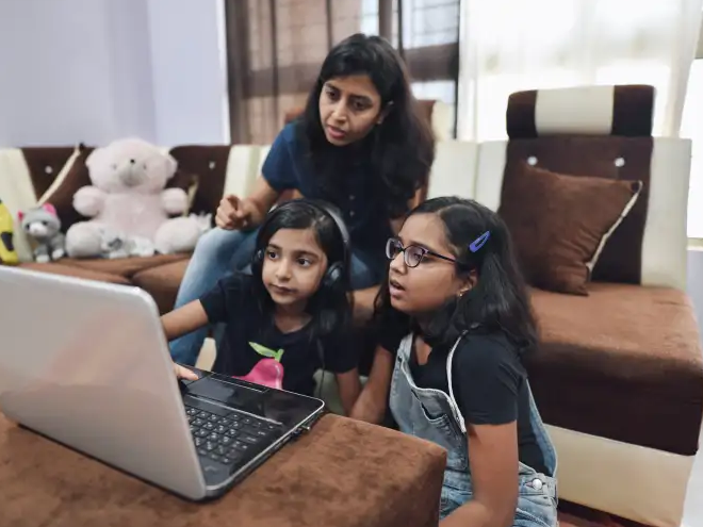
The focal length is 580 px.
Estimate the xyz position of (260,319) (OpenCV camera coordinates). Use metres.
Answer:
(-0.19, 0.12, 1.19)

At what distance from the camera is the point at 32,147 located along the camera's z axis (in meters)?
2.29

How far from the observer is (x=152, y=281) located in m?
1.80

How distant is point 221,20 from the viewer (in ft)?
9.37

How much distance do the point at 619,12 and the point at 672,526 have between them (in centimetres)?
157

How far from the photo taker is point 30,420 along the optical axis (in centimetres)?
62

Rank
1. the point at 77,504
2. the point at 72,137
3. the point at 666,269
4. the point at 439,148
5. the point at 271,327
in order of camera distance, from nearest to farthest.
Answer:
the point at 77,504
the point at 271,327
the point at 666,269
the point at 439,148
the point at 72,137

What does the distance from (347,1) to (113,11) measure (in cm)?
123

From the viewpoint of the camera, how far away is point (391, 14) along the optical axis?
7.74 feet

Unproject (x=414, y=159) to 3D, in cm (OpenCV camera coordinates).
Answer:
(15, -25, 140)

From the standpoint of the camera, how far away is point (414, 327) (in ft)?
3.43

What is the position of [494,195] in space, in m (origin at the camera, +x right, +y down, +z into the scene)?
(0.44, -0.21, 1.80)

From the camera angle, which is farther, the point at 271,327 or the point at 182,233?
the point at 182,233

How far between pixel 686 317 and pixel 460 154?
2.71 ft

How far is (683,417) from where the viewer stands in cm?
114

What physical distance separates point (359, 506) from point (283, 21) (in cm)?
251

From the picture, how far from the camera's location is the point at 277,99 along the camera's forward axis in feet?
8.94

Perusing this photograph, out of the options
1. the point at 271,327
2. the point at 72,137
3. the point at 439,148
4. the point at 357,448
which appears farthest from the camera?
the point at 72,137

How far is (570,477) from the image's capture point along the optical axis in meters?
1.26

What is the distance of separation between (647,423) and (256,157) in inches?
64.1

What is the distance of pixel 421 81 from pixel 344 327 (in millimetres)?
1482

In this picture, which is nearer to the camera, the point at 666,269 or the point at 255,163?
the point at 666,269

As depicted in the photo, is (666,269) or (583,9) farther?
(583,9)
